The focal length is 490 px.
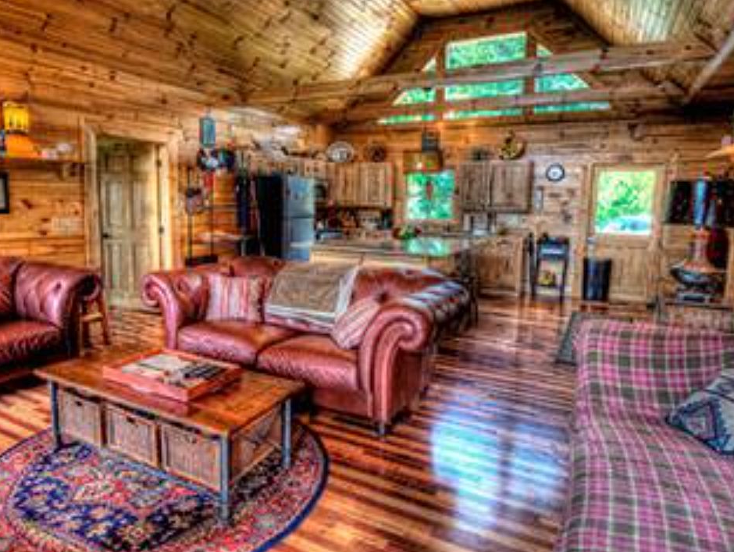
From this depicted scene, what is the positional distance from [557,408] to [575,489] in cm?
188

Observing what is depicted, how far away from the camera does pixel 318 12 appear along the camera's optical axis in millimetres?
5913

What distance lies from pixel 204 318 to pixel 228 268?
503mm

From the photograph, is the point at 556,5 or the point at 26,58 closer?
the point at 26,58

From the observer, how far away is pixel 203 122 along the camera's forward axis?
614cm

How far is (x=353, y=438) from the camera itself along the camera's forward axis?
120 inches

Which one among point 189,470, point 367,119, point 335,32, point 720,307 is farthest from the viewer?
point 367,119

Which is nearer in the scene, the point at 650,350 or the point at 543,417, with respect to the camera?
the point at 650,350

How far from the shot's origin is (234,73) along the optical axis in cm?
617

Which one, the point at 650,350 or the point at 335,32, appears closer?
the point at 650,350

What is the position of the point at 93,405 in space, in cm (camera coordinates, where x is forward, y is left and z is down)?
(246, 143, 67)

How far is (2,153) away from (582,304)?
282 inches

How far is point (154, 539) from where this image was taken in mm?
2057

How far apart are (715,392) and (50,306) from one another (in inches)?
166

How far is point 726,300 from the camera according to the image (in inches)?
149

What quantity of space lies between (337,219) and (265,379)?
6763 millimetres

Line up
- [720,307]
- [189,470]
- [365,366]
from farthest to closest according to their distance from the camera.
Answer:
[720,307]
[365,366]
[189,470]

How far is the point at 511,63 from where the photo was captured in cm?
529

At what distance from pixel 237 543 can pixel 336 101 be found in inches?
273

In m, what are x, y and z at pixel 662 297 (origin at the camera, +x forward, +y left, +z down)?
(4.21, -2.40, 0.16)

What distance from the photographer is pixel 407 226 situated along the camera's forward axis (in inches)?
345

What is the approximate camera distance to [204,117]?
20.3 ft

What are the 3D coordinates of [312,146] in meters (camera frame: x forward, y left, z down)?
(8.58, 0.99, -2.34)
